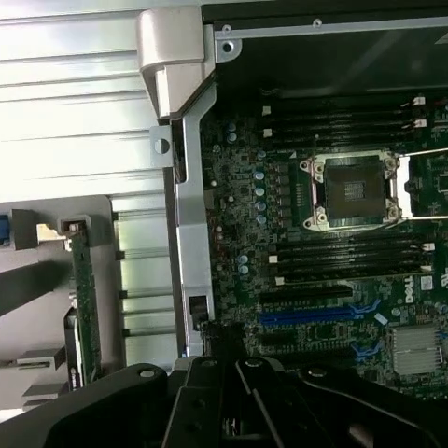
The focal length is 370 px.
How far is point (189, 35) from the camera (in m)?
0.197
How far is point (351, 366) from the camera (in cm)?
35.7
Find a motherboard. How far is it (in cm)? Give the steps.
Position in the image: (353, 215)
Edge pixels: (351, 97), (351, 367)
Apparent span = 367 − 97 = 270 px
True span ≈ 26.1 cm
Distance from the camera = focal length × true span ÷ apparent span = 370 × 26.1 ÷ 270 = 35.8 cm
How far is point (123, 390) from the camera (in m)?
0.091
